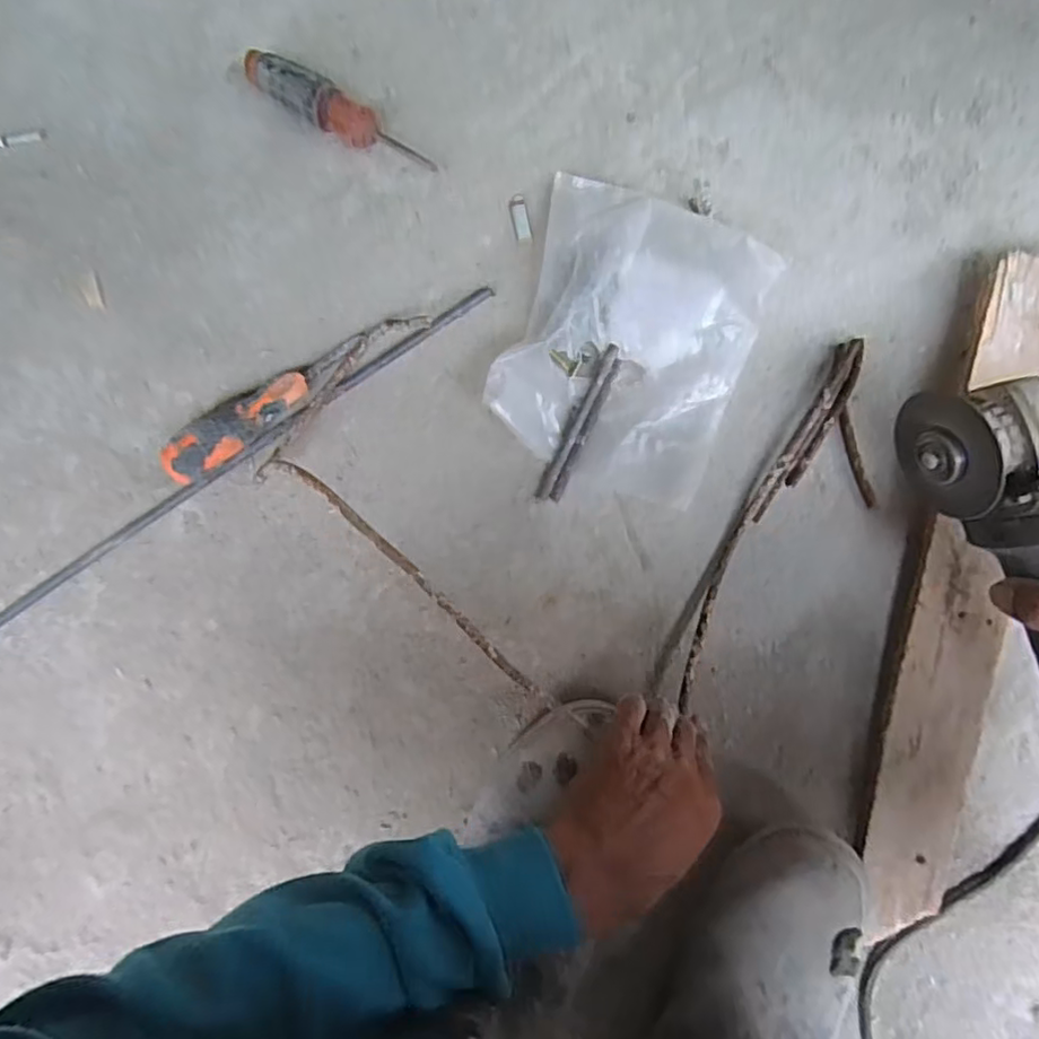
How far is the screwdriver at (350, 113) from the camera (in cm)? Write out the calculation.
Edges: (246, 52), (434, 171)
Real span across the view ≈ 16.4 cm
Apparent span = sqrt((434 - 246)^2 + (171 - 52)^2) = 222 px
Focal length ≈ 700 px
Distance = focal length * real span / apparent span = 700 * 16.4 / 222 = 51.7 cm
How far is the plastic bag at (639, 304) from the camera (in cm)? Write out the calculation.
Edges: (675, 203), (579, 482)
Real span across the view ≈ 20.7 cm
Apparent span = sqrt((675 - 579)^2 + (482 - 203)^2) = 295 px
Distance = focal length * real span / apparent span = 700 * 20.7 / 295 = 49.1 cm
